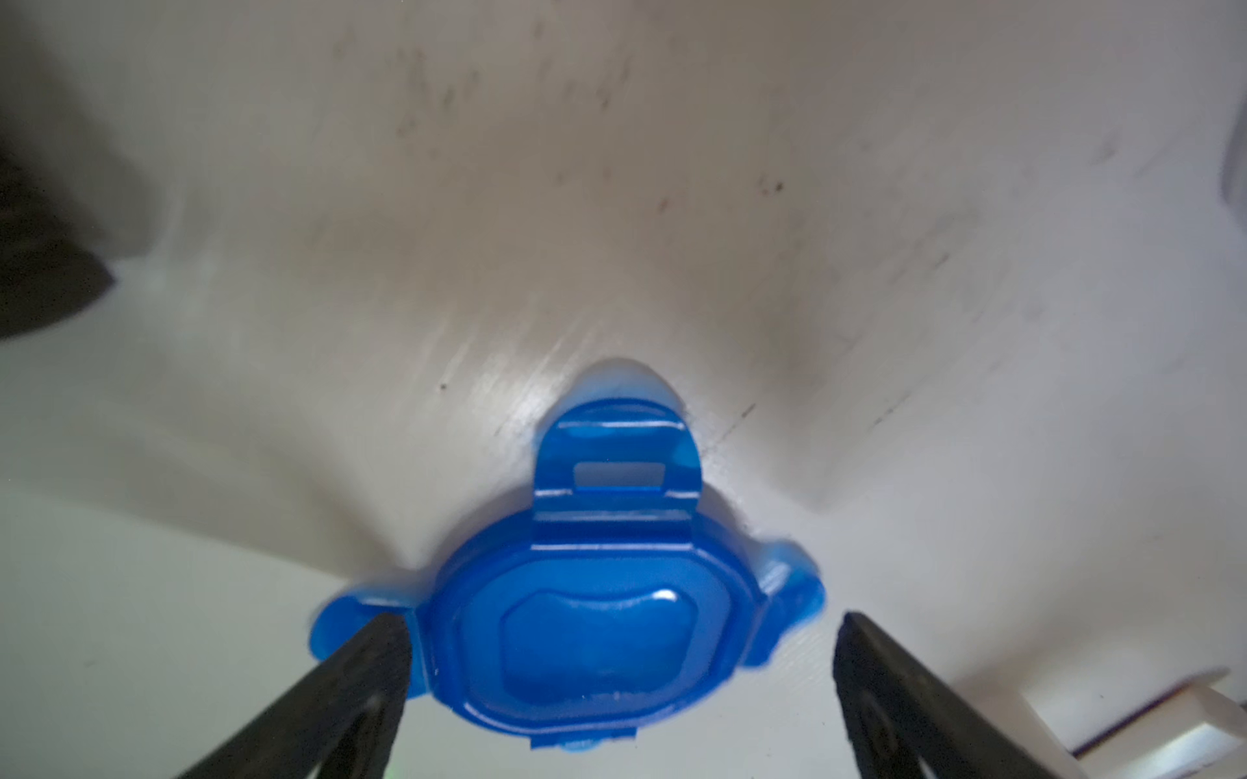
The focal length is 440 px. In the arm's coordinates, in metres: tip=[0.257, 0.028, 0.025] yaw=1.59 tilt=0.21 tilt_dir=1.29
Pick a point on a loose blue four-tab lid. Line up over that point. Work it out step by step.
Loose blue four-tab lid: at (593, 641)
Spot straight below the gripper: (616, 606)
Error right in the image ≈ -0.005 m
Error up in the image ≈ -0.012 m
Image right, in the arm's axes = (cos(yaw), sin(yaw)) = (cos(1.59), sin(1.59)) = (-0.019, 1.000)
Image up, in the arm's axes = (-sin(yaw), cos(yaw)) = (-1.000, -0.019)
Move = error right * image right + error up * image up = -0.005 * (-0.019, 1.000) + (-0.012) * (-1.000, -0.019) = (0.012, -0.005) m
New position = tip + move = (0.257, 0.028) + (0.012, -0.005) = (0.269, 0.023) m
Length of the move = sqrt(0.012^2 + (-0.005)^2) = 0.013 m
Lined up before moving (within 0.02 m)? 0.013 < 0.02, so yes
